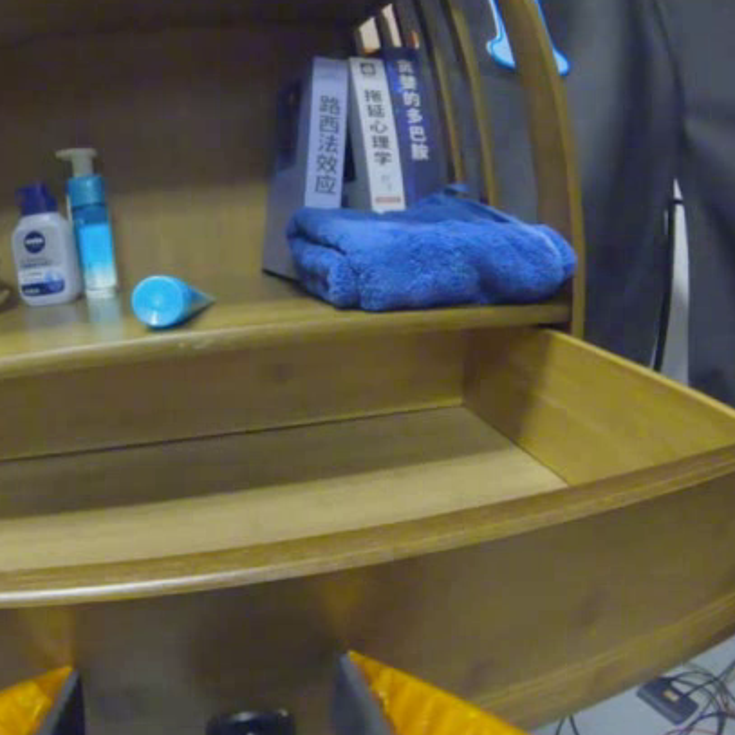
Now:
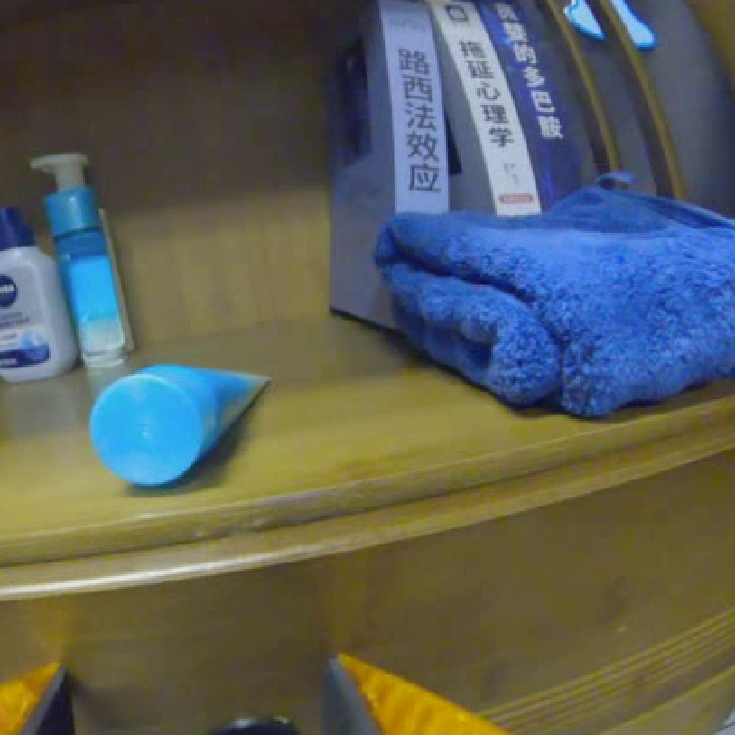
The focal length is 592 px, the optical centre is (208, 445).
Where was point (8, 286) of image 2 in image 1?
[37, 238]
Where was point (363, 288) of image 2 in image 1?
[281, 253]
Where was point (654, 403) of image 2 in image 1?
[411, 305]
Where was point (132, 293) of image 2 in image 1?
[122, 249]
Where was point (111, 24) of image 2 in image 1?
[122, 47]
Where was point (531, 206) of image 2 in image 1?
[398, 205]
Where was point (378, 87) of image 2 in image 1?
[304, 120]
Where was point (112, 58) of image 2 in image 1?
[121, 75]
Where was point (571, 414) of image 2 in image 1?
[364, 309]
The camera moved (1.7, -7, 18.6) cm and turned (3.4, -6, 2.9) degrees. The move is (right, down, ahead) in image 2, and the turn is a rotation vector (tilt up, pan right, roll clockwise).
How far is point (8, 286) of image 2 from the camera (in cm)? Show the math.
Match in image 1: (37, 238)
Lens distortion: too large to triangulate
Depth ≈ 38.2 cm
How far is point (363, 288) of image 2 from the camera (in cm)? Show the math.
Match in image 1: (281, 253)
Lens distortion: too large to triangulate
Depth ≈ 39.2 cm
